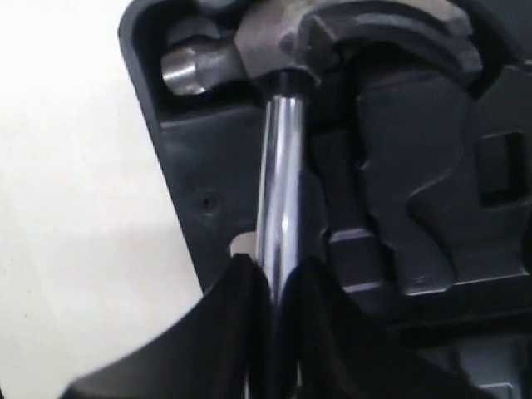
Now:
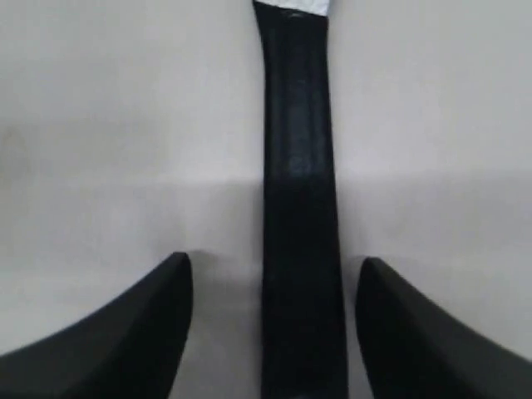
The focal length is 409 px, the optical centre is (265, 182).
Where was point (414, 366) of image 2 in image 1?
on the gripper
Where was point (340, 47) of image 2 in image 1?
out of view
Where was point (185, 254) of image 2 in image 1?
on the gripper
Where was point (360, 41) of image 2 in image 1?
out of view
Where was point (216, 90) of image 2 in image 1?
out of view
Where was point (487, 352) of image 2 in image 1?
on the gripper
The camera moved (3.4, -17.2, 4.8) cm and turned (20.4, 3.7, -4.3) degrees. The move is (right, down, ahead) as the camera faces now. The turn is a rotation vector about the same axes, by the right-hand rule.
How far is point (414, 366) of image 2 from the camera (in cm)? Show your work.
In image 1: it moves with the camera, so can't triangulate
Depth ≈ 7.6 cm
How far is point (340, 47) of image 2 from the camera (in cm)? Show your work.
In image 1: out of view, so can't triangulate
Depth ≈ 12.9 cm
